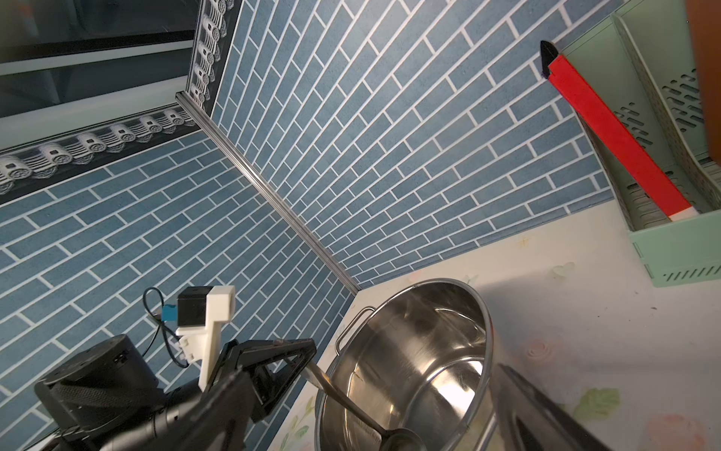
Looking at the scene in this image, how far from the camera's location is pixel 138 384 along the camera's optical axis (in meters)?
0.250

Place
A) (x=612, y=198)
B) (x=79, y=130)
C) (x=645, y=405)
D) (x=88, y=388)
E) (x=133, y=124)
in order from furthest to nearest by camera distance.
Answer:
(x=133, y=124), (x=79, y=130), (x=612, y=198), (x=645, y=405), (x=88, y=388)

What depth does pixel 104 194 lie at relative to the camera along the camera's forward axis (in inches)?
27.19

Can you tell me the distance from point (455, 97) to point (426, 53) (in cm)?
10.5

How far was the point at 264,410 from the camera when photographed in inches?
10.27

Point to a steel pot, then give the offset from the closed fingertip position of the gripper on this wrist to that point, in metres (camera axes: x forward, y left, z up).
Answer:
(429, 332), offset (0.356, -0.115, -0.112)

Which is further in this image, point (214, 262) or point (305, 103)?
point (214, 262)

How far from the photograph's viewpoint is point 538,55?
0.456m

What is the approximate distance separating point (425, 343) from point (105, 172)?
93.4 centimetres

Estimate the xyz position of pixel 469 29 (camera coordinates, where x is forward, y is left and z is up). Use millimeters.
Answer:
(481, -201, 361)

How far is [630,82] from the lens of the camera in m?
0.382

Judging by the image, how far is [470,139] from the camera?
591 millimetres

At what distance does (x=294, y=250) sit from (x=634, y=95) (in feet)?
3.131

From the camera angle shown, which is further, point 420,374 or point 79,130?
point 79,130

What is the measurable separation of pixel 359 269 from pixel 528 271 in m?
0.636

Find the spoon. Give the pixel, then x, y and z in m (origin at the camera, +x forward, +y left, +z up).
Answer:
[340, 397], at (0.325, 0.030, -0.196)

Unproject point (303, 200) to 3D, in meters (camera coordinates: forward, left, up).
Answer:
(0.954, 0.227, 0.114)

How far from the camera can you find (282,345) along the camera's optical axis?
0.282 metres

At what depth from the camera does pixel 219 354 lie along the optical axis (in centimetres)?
27.2
